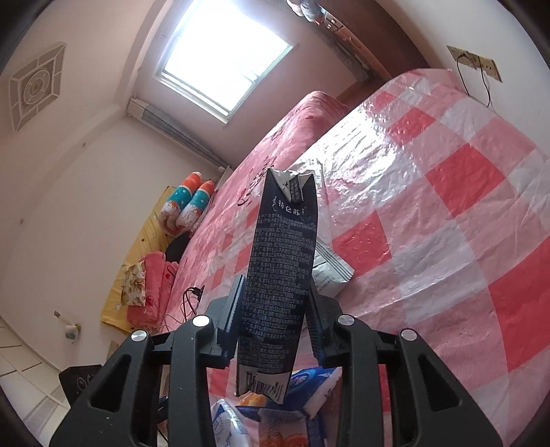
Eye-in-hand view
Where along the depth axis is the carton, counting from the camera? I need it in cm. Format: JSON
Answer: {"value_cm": 10.4}
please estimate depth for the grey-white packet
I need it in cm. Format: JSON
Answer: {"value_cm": 17.8}
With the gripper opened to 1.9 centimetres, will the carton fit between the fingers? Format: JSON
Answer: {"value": false}
